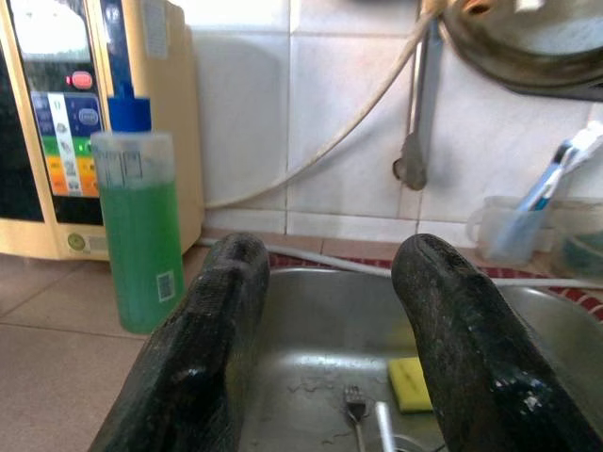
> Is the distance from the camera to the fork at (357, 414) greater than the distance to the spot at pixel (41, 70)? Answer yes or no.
yes
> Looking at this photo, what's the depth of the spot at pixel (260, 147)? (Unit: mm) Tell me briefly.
Along the camera's viewing axis, the spot at pixel (260, 147) is 537 mm out.
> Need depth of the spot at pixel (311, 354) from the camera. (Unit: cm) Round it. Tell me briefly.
The distance between the lens and the spot at pixel (311, 354) is 52 cm.
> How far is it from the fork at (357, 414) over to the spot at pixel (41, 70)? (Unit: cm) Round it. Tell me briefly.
The fork at (357, 414) and the spot at pixel (41, 70) sit about 50 cm from each other.
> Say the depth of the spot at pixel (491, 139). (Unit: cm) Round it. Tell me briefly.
Relative to the camera, the spot at pixel (491, 139) sits at a depth of 50 cm.
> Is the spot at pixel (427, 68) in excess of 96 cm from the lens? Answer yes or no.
no
